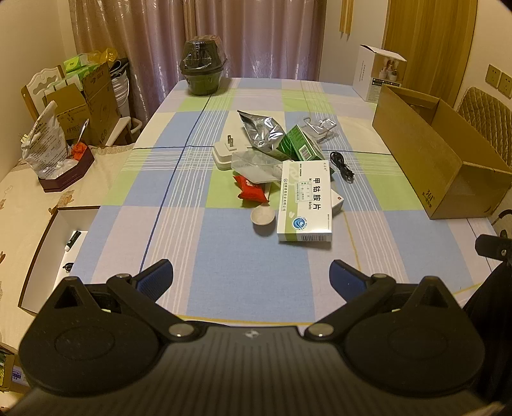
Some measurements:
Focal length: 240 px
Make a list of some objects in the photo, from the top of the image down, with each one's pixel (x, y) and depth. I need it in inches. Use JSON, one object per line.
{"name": "clear plastic bag", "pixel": [205, 54], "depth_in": 22.6}
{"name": "dark green plastic container", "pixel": [203, 61], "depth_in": 22.9}
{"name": "green box", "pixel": [76, 62], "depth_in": 36.2}
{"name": "white cardboard box", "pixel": [375, 67], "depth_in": 23.6}
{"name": "green box", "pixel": [83, 71], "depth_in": 33.4}
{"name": "open brown cardboard box", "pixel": [98, 104], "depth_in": 39.6}
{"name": "clear plastic bag", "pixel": [319, 130], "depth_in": 19.7}
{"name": "green box", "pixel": [304, 148], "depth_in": 15.8}
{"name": "black coiled cable", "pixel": [336, 158], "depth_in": 17.7}
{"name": "clear plastic bag", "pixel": [258, 167], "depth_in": 15.6}
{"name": "red snack packet", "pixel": [251, 191], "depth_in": 14.2}
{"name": "white cardboard box", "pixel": [305, 213], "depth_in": 12.2}

